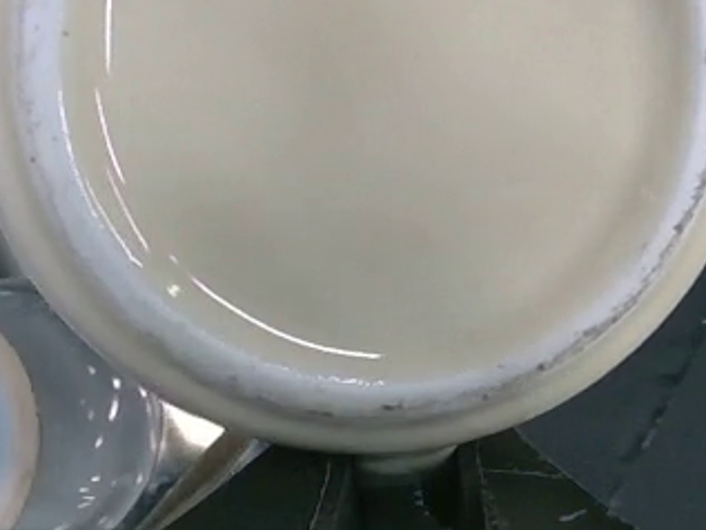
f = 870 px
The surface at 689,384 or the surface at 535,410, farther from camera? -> The surface at 689,384
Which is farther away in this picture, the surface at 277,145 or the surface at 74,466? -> The surface at 74,466
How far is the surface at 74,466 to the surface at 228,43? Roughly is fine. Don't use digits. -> Fifteen centimetres
